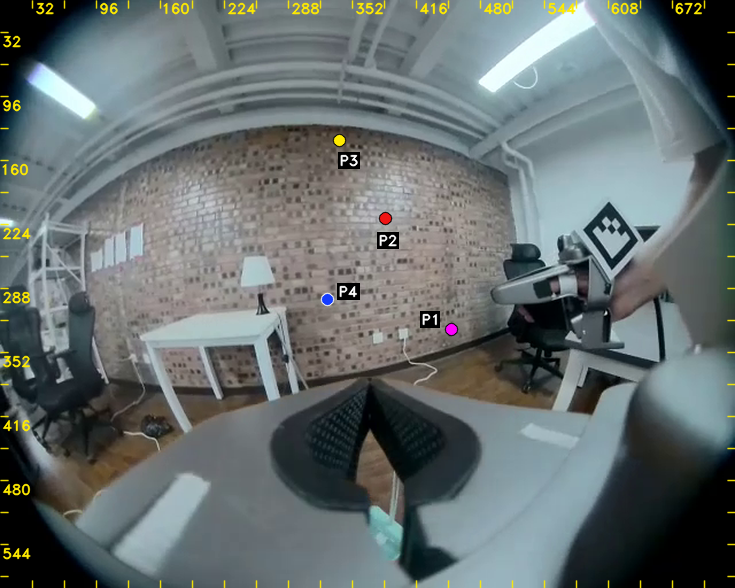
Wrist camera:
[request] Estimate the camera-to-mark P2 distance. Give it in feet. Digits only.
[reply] 4.7
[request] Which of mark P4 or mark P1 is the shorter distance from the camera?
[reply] mark P4
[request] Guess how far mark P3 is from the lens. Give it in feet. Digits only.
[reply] 4.1
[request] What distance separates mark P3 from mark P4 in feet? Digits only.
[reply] 4.7
